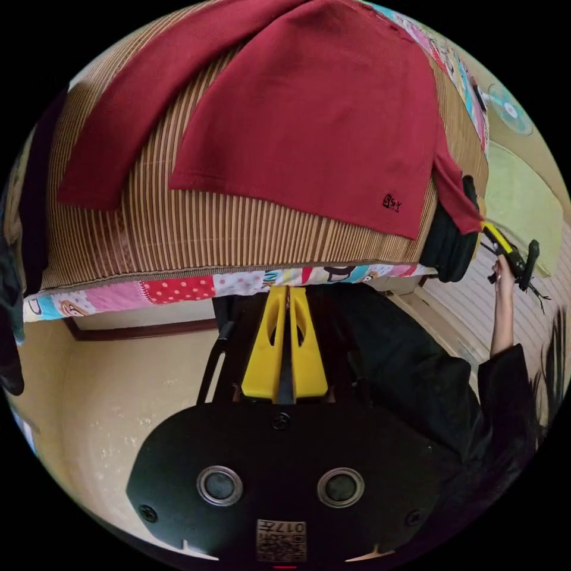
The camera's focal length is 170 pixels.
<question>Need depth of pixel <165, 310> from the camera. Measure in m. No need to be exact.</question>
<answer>1.04 metres.</answer>
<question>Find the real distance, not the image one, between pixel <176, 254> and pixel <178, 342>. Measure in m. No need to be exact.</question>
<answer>1.19 metres.</answer>
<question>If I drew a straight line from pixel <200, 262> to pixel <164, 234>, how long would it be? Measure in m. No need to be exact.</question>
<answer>0.07 metres.</answer>
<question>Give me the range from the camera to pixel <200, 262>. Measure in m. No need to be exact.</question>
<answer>0.23 metres.</answer>
